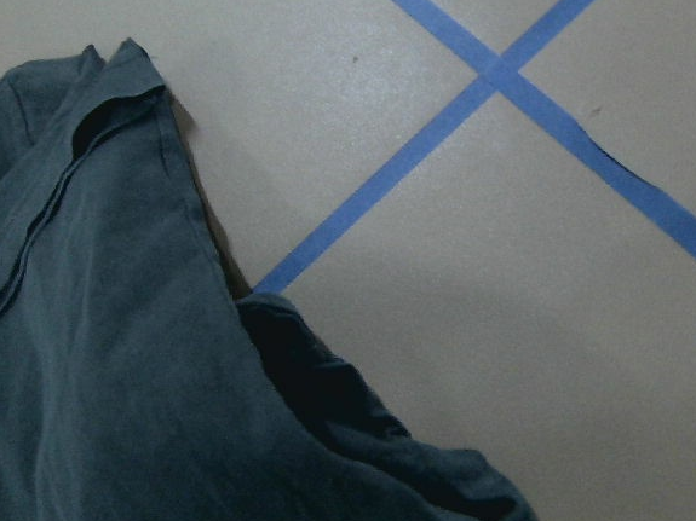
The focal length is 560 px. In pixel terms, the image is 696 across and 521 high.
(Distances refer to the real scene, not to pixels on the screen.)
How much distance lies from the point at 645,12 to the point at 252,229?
0.560 ft

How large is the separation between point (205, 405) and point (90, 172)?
0.403 feet

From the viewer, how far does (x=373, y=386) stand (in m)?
0.202

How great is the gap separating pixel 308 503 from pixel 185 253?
0.099 meters

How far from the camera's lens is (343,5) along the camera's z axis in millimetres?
250

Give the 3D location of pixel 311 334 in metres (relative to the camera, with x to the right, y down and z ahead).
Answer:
(-0.013, 0.026, 0.200)

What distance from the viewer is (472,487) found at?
6.91 inches

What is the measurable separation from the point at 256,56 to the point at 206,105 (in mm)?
33

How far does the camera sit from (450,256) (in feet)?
0.667

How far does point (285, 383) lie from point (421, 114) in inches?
4.58

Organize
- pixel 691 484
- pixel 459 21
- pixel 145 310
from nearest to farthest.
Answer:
pixel 691 484 → pixel 145 310 → pixel 459 21

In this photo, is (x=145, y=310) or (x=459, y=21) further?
(x=459, y=21)

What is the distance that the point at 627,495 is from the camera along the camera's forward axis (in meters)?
0.165

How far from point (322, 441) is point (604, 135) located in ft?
0.468

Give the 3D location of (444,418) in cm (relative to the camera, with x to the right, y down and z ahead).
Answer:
(3.3, 5.4, 19.0)

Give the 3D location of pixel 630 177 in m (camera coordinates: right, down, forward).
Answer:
(0.095, -0.028, 0.187)

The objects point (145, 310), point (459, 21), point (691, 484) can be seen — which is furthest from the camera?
point (459, 21)

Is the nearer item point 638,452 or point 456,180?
point 638,452

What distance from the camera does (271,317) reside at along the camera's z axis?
7.74 inches

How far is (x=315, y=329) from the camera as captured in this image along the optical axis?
0.216m

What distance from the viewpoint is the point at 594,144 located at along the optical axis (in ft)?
0.636

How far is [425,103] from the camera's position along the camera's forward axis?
222 millimetres

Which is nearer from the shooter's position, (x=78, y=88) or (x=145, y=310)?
(x=145, y=310)
